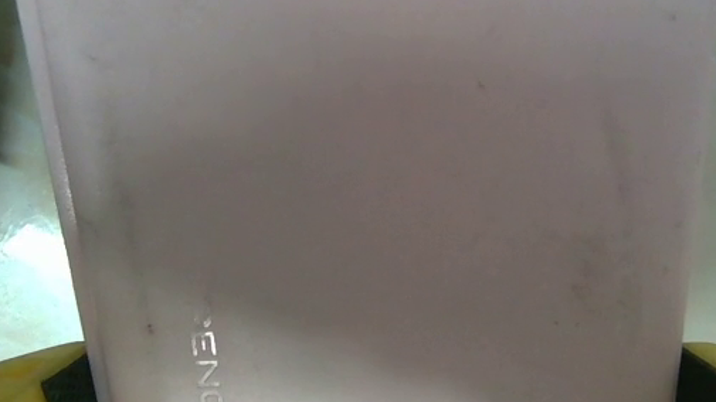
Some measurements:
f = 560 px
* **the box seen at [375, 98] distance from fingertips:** 50 millimeters
